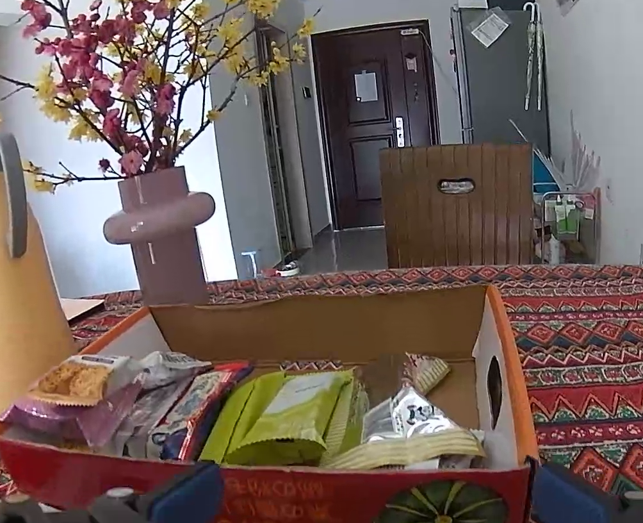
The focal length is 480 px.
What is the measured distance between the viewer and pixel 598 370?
341mm

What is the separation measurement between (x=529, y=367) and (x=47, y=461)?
0.37 meters

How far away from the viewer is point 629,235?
4.729ft

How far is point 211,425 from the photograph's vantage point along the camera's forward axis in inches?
12.44

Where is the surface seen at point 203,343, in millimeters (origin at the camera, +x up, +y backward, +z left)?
(-77, -449, 115)

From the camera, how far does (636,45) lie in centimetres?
119.1

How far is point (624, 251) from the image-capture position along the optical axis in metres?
1.49

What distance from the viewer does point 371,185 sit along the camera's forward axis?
4.84 m

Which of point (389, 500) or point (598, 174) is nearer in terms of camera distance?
point (389, 500)

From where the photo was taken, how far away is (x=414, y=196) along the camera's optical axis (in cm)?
121.1

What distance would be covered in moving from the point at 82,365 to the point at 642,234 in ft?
5.26

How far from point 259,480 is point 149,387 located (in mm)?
204

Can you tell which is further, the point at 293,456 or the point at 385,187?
the point at 385,187

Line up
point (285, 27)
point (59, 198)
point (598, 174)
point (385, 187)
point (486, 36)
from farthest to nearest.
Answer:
point (285, 27) > point (59, 198) > point (486, 36) > point (598, 174) > point (385, 187)

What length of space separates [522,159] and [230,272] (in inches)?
89.20

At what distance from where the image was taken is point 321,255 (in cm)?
403.6

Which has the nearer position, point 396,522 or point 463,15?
point 396,522

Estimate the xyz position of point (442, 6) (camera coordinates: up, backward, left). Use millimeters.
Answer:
(2531, -4052, -1062)

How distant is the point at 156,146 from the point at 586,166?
2022mm

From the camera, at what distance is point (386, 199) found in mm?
1234

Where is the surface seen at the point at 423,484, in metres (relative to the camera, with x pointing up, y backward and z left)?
(-0.087, -0.170, -0.040)

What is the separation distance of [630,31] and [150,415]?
1703 millimetres

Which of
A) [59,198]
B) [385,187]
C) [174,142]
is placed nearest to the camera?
[174,142]
